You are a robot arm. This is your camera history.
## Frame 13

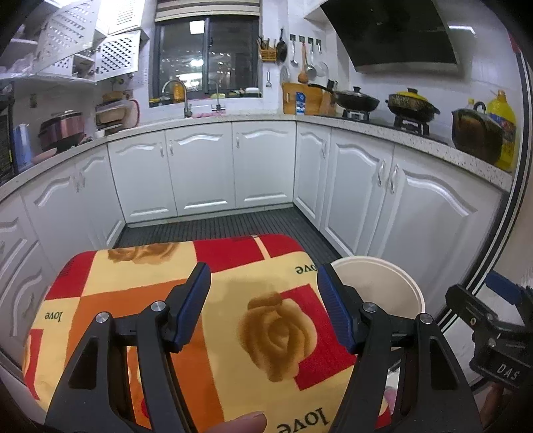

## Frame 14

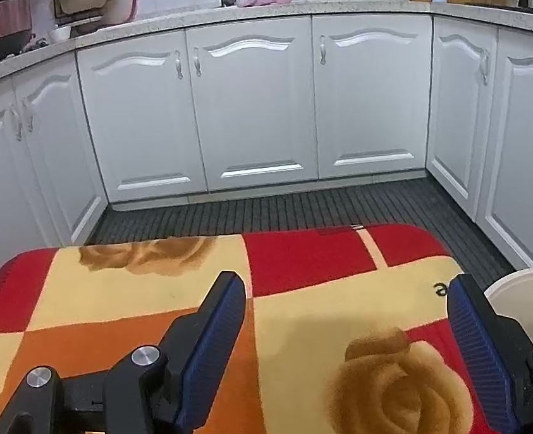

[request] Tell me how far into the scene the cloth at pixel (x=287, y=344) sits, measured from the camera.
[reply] 1.0 ft
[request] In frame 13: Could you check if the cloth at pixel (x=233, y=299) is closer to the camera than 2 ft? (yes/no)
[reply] yes
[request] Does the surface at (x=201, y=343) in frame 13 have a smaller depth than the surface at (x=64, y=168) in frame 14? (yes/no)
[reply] yes
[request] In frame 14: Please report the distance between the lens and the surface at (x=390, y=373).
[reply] 0.9 ft
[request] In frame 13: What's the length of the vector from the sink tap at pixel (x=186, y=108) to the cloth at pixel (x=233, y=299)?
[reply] 5.5 ft
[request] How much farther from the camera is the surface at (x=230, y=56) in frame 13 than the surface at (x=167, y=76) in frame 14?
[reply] 0.7 ft
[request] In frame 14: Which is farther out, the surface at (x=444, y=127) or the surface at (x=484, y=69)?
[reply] the surface at (x=444, y=127)
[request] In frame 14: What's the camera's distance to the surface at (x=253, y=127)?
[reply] 4.8 ft
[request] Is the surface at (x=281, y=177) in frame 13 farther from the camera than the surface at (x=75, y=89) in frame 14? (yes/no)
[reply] yes
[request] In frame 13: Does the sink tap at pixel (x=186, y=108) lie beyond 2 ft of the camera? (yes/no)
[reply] yes
